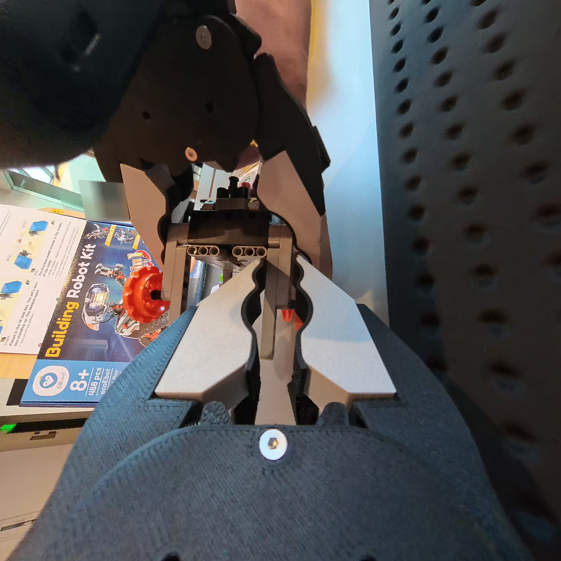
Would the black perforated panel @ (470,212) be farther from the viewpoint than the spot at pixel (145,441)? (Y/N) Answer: Y
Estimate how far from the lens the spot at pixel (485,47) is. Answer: Somewhere near 5 inches.
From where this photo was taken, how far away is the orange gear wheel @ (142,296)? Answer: Estimated at 6 inches.
